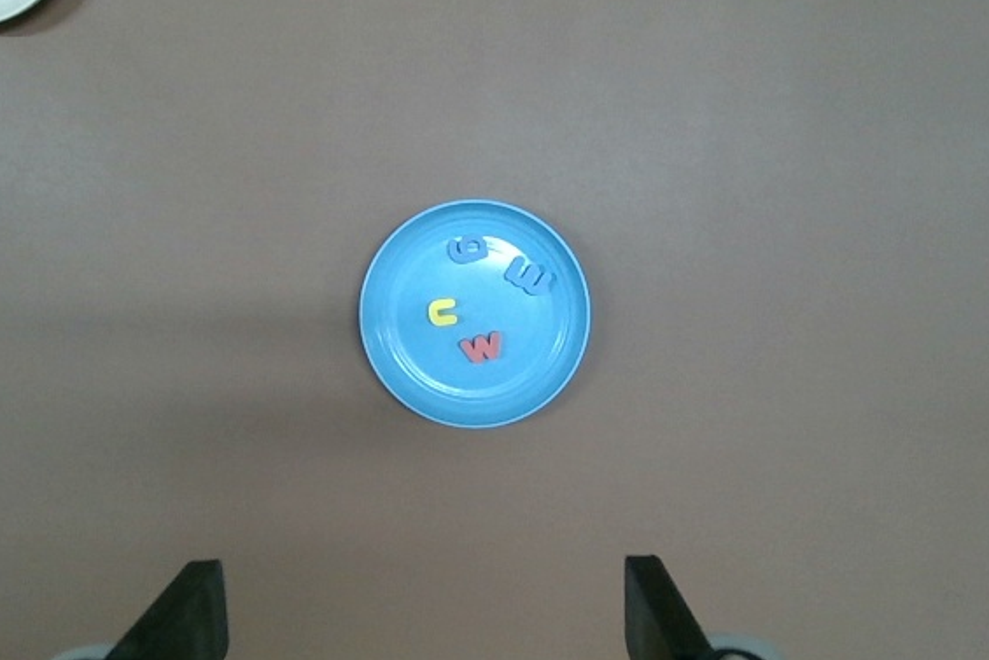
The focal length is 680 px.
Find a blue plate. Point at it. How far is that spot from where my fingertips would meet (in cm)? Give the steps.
Where the fingertips would meet: pixel (426, 566), depth ≈ 16.4 cm
Blue plate: pixel (473, 307), depth ≈ 59.7 cm
Ahead = object depth − fingertip depth = 59.7 − 16.4 = 43.3 cm
Right of the fingertips ≈ 1.3 cm
Down from the fingertips ≈ -7.1 cm
Total distance = √(ahead² + right² + down²) = √(43.3² + 1.3² + (-7.1)²) = 43.9 cm
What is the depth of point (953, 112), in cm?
58.0
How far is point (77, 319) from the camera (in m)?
0.604
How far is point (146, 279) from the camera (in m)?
0.600
